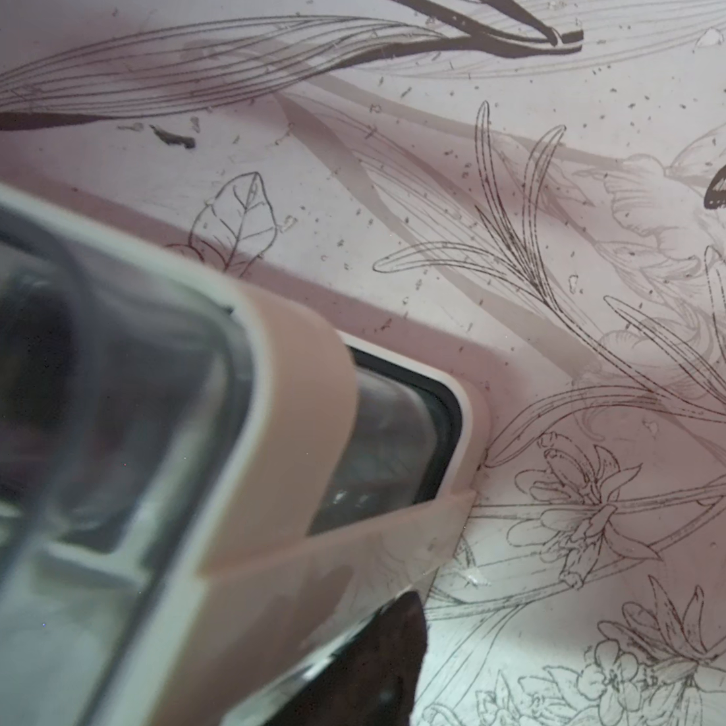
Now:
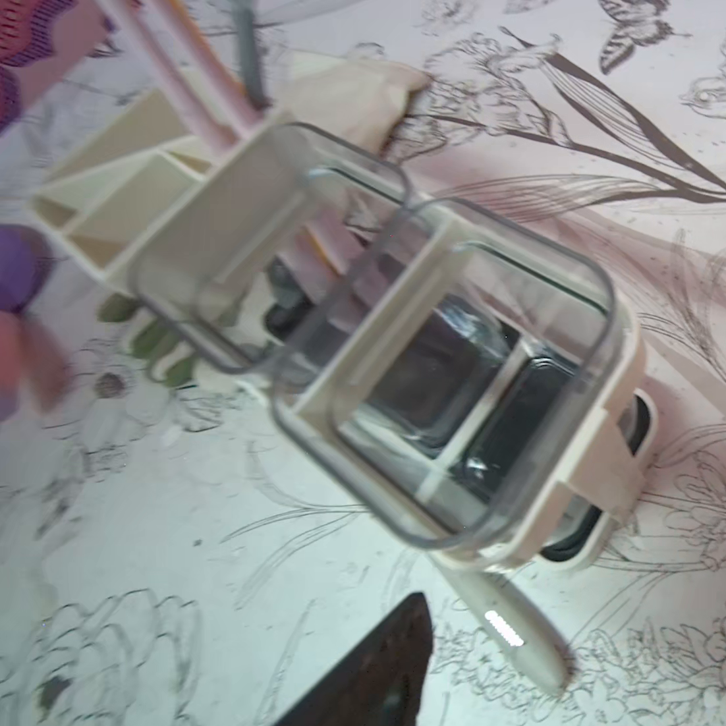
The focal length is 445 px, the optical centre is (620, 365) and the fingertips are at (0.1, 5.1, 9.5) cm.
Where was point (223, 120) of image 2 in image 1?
out of view
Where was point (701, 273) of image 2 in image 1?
[521, 171]
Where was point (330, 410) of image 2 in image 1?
out of view
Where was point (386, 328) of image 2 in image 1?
out of view
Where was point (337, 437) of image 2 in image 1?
out of view
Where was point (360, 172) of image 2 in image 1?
out of view
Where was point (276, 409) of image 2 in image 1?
out of view
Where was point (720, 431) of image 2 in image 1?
[569, 401]
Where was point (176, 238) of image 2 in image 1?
out of view
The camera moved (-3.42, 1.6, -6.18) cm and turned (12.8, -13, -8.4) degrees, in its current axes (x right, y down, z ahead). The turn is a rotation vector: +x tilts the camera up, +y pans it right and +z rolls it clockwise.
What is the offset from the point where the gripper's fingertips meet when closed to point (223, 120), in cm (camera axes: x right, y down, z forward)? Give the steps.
In image 1: out of view, so can't triangulate
Depth ≈ 18.2 cm
Right of the camera ≈ -16.3 cm
Down from the camera ≈ -9.3 cm
From the fingertips = (right, down, depth) - fingertips = (-16.3, -9.3, 18.2) - (0.1, 5.1, 9.5) = (-16.4, -14.4, 8.7) cm
Between the fingers? no
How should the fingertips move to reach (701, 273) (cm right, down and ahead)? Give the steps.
In image 1: (521, 171)
Lens distortion: small
With the camera's turn undone = (521, 171) rotated by (-12.8, 13, 8.4) degrees = (647, 279)
Shift in x = 647 - 701 = -54 px
Pixels from centre = 647 - 620 = 27 px
Depth = (focal length · move right - pixels from centre · move ahead) / shift = (445 · (-3.42) - 27 · (-6.18)) / (-54) = (-1521.9 - (-166.86)) / (-54) = -1355.04 / (-54) = 25.1 cm
Right of the camera ≈ 4.5 cm
Down from the camera ≈ -4.8 cm
From the fingertips = (right, down, depth) - fingertips = (4.5, -4.8, 25.1) - (0.1, 5.1, 9.5) = (4.4, -9.9, 15.6) cm
Between the fingers? no
